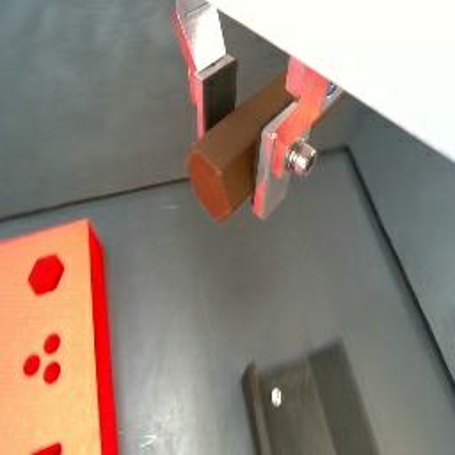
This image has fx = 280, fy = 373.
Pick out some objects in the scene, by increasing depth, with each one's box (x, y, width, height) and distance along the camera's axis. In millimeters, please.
1. orange board with holes: [0, 220, 117, 235]; 258 mm
2. dark metal bracket: [242, 341, 137, 114]; 287 mm

